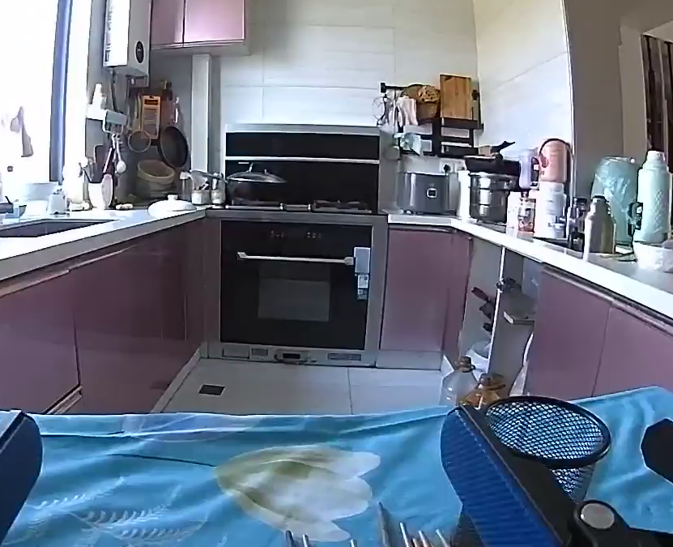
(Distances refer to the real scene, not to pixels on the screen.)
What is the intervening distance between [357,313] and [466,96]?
1.501m

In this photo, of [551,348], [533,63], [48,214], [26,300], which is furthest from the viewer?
[533,63]

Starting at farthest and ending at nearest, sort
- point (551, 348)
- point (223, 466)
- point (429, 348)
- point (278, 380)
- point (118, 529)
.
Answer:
point (429, 348) > point (278, 380) > point (551, 348) > point (223, 466) > point (118, 529)

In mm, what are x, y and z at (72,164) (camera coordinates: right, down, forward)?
(-1292, -550, 2185)

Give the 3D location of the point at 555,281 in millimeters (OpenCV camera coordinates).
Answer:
(631, 23, 1334)

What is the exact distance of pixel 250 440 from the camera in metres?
0.420

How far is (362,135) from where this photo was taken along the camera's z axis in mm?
2847

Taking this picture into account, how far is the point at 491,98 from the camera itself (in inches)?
106.04

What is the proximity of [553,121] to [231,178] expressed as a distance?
1679 millimetres

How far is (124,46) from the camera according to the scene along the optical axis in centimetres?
225.2

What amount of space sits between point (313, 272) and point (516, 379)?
3.850ft

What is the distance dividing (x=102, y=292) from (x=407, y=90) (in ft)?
7.312

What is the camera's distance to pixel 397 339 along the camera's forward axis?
260.1 centimetres

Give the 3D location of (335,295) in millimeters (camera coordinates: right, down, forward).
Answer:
(-3, 110, 2549)

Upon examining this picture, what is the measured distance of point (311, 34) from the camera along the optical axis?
2824 mm

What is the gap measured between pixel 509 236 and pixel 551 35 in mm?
941

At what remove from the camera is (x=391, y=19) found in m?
2.814

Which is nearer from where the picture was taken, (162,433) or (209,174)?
(162,433)

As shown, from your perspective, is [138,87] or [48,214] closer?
[48,214]

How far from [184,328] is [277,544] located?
207.2cm

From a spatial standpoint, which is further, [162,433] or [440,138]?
[440,138]

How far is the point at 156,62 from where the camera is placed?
276.7cm

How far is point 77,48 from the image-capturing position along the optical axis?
81.74 inches
